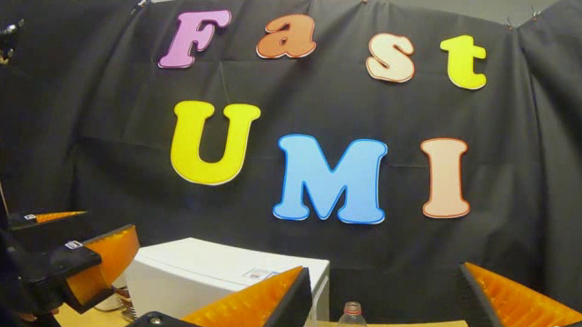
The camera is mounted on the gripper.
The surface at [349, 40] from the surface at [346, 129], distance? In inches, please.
16.0

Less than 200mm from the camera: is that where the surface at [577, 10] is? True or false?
False.

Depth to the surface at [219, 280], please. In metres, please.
0.499

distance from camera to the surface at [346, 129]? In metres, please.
0.946

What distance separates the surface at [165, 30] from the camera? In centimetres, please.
113.5

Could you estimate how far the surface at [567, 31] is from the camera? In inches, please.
20.5

